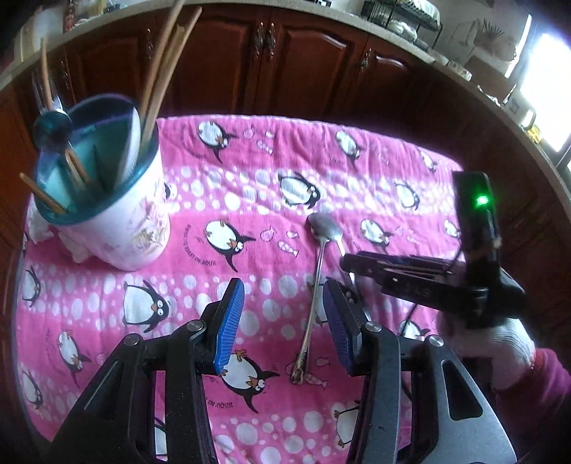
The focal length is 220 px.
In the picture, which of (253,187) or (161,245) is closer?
(161,245)

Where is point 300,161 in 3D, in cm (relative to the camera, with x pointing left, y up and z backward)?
(-2.4, 9.7, -28.7)

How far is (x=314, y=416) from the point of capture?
0.487 ft

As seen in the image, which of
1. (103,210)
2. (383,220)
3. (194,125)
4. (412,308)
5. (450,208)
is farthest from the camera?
(450,208)

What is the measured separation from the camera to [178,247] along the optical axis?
8.44 inches

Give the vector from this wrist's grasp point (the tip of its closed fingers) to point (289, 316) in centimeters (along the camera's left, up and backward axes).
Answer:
(-0.7, -4.5, -7.0)

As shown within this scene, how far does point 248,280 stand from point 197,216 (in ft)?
0.312

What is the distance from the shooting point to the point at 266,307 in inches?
7.93

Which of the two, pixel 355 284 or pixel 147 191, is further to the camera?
pixel 355 284

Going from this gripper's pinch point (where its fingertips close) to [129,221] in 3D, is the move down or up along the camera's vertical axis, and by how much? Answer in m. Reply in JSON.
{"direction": "up", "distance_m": 0.044}

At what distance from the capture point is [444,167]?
357 millimetres

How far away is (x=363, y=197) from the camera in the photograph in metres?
0.304

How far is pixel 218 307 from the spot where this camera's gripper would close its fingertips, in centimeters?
4.7

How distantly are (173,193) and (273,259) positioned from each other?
14.8 centimetres

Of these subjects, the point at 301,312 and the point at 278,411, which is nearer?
the point at 278,411

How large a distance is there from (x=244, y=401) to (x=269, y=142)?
29.4cm

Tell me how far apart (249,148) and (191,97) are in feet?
2.276

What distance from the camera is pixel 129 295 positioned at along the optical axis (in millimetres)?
174

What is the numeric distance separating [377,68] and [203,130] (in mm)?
915

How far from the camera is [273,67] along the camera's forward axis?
67.4 centimetres

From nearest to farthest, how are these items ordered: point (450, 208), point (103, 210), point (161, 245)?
point (103, 210)
point (161, 245)
point (450, 208)

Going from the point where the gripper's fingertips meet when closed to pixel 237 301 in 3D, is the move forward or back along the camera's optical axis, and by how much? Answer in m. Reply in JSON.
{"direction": "back", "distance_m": 0.024}

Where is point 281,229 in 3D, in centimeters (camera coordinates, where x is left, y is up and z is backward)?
(0.1, 0.4, -25.2)

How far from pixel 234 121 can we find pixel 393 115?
1059 millimetres

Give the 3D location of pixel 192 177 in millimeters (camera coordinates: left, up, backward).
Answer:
(114, 70, -255)

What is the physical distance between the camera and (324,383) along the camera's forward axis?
169mm

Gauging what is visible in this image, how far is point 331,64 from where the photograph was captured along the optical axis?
0.684m
